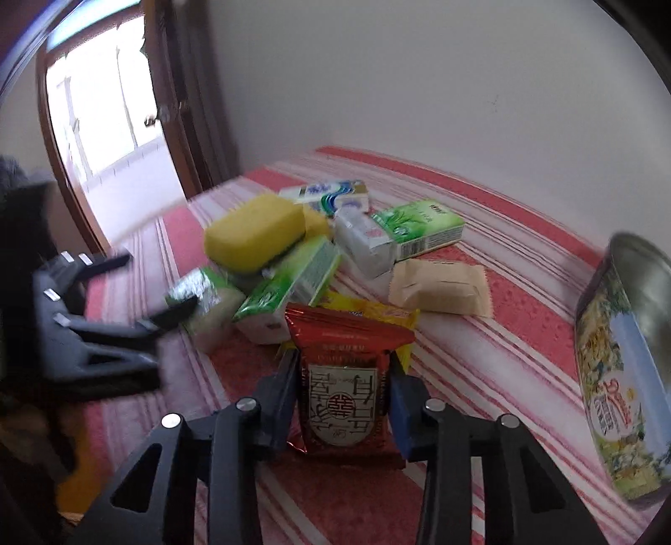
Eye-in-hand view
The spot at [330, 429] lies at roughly 92mm from the camera.
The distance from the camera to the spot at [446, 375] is 139mm.
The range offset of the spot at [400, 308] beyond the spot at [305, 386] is 84mm.
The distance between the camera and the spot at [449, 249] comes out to 225mm.
